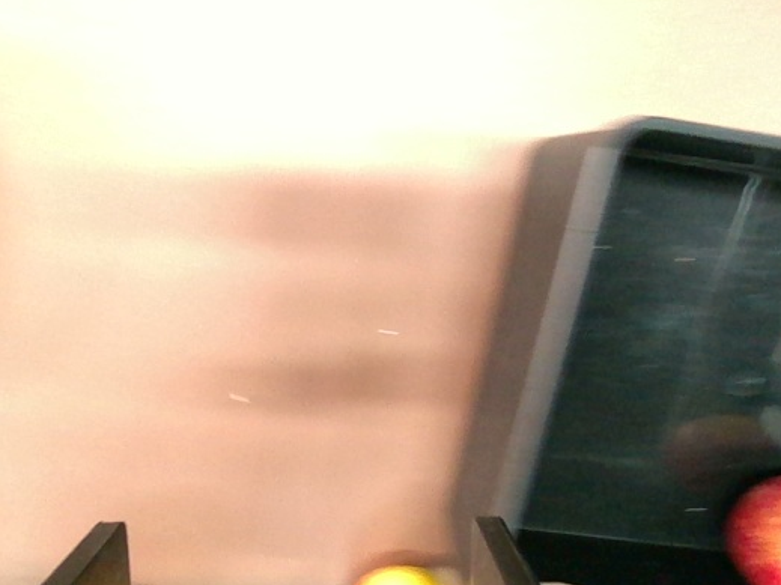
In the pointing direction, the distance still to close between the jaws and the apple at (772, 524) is 13.3cm.
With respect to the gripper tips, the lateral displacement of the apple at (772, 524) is 23.6cm to the right.
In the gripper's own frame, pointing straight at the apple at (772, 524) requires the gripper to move down.
